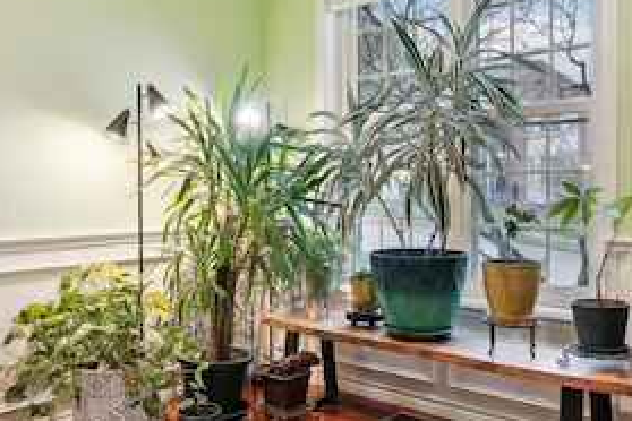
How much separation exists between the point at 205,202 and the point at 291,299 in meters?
0.70

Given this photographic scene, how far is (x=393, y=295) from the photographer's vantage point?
273 centimetres

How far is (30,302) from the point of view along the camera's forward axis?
2842 mm

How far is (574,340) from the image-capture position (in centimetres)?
278

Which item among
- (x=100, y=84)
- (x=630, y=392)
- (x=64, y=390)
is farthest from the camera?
(x=100, y=84)

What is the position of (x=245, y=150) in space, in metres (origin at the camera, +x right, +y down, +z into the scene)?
(-0.29, -0.25, 2.79)

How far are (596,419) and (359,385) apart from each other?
1284 mm

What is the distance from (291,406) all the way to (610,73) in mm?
1810

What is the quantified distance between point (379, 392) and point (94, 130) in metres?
1.86

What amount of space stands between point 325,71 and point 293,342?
4.65ft

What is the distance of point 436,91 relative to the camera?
258 centimetres

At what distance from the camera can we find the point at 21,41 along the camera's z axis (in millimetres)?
2799

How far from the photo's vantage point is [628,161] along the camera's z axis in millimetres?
2570

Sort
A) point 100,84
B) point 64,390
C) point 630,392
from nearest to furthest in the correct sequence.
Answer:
point 630,392
point 64,390
point 100,84

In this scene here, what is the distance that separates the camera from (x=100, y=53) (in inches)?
121

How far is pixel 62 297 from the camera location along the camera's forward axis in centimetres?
267

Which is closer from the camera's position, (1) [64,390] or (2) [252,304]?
(1) [64,390]

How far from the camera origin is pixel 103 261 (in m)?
3.07

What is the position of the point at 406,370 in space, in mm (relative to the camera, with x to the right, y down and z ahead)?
(434, 768, 3298)

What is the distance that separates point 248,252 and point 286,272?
0.65ft

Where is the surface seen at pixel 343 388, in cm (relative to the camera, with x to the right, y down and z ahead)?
(14, 92, 353)

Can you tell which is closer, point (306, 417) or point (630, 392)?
point (630, 392)
